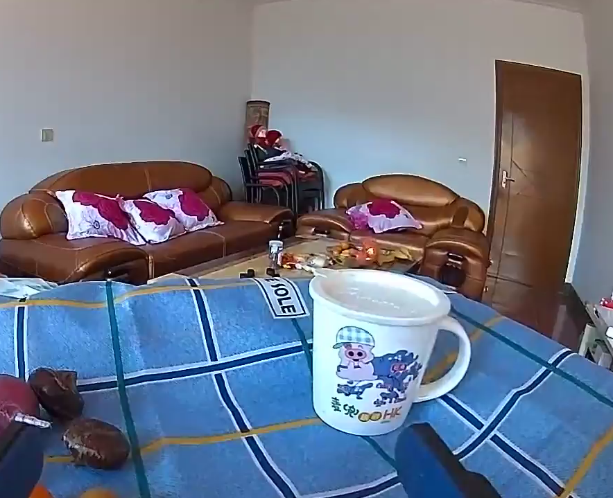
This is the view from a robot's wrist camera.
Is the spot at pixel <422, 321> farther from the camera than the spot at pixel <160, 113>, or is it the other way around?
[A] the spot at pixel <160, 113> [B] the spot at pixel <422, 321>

A

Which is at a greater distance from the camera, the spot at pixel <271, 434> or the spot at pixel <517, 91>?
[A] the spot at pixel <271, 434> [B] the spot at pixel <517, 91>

B

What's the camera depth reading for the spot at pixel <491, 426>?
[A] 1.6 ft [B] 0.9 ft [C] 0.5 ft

B

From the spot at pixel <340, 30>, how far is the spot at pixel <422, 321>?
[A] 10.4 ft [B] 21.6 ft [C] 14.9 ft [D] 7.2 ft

C

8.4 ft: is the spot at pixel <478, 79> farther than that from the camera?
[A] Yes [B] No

A

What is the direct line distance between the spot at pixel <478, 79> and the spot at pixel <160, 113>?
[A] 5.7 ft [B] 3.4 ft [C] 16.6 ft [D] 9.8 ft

D

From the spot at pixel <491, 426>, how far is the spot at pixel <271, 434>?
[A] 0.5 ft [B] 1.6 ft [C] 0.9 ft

A

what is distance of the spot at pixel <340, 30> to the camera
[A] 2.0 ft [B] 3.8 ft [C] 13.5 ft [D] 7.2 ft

C

